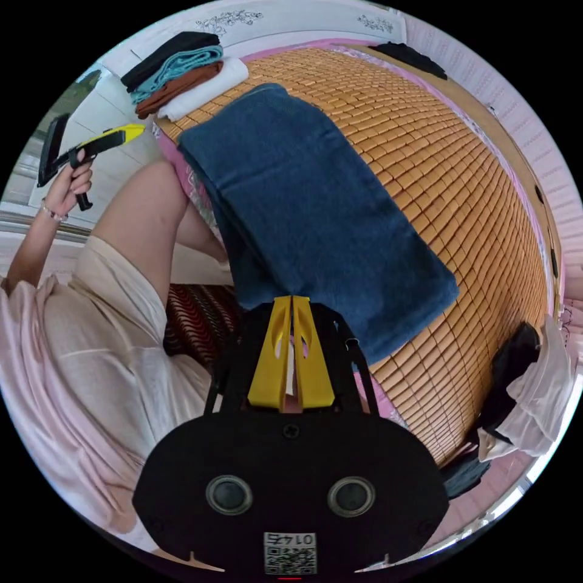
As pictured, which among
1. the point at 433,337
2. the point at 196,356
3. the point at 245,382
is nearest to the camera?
the point at 245,382

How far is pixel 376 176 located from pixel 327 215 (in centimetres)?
13.5

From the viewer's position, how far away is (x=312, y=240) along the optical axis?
0.695 feet

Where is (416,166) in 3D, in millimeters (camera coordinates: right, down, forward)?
(252, -258, 220)

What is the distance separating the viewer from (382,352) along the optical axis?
221mm

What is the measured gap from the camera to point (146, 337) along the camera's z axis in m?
0.209

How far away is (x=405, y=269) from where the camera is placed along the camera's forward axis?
0.711 ft

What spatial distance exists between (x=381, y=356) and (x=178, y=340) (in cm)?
39.9

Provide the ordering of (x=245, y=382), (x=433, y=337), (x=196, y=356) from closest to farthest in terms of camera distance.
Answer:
1. (x=245, y=382)
2. (x=433, y=337)
3. (x=196, y=356)

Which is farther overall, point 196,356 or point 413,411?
point 196,356

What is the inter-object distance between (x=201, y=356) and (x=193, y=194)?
14.57 inches

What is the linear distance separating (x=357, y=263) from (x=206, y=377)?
317 millimetres

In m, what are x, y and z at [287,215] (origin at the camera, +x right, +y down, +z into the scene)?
(-0.002, -0.109, 0.216)

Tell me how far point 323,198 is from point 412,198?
168 millimetres

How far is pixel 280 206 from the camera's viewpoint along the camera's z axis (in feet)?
0.713

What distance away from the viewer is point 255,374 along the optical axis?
2.69 inches

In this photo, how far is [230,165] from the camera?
218mm

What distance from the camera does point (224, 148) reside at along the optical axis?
214 mm

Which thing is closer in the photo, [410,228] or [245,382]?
[245,382]

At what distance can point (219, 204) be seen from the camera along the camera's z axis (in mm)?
226

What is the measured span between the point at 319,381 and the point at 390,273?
213 mm

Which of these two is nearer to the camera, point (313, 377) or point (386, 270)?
point (313, 377)

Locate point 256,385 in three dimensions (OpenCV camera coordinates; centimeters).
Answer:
(-1.3, 3.6, 6.4)
